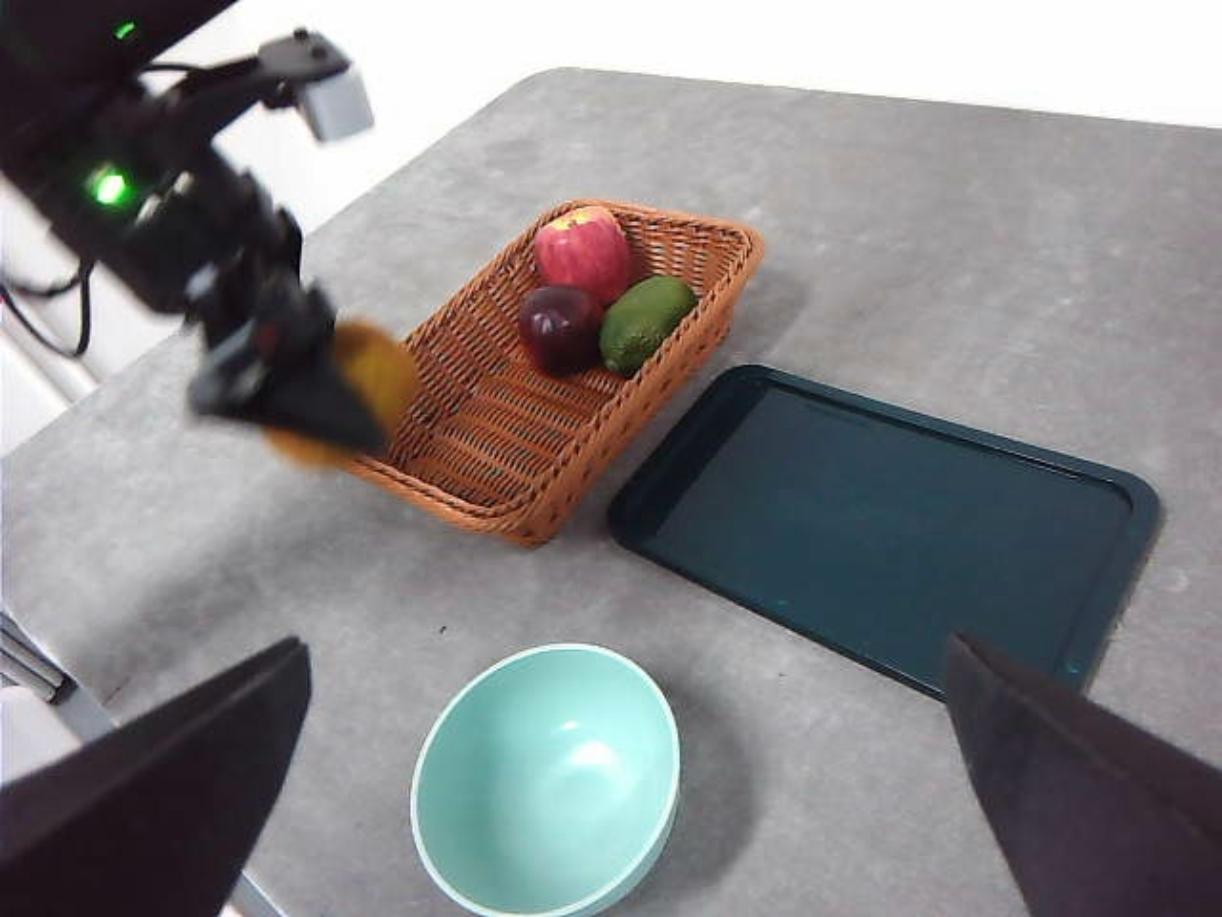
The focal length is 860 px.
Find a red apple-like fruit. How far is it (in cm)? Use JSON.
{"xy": [579, 247], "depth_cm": 60.9}
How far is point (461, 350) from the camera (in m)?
0.619
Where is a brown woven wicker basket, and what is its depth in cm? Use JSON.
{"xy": [499, 447], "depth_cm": 58.4}
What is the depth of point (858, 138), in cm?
75.9
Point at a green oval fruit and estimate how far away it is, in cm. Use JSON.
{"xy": [652, 310], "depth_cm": 56.6}
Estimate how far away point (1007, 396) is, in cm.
52.1
